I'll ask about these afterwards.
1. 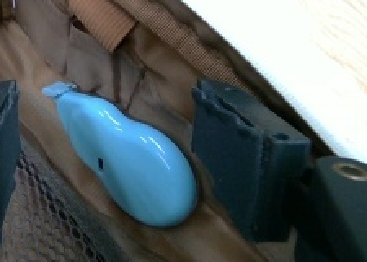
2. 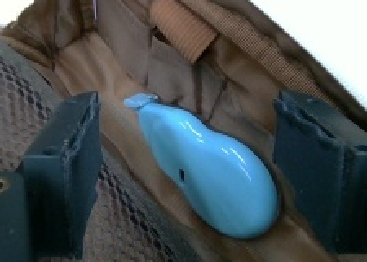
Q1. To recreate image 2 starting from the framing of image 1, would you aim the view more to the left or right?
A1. left

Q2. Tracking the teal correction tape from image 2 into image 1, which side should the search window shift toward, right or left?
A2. left

